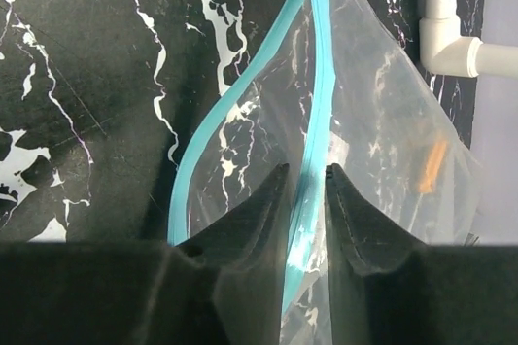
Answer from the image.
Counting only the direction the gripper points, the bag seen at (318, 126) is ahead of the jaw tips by 1.1 centimetres.
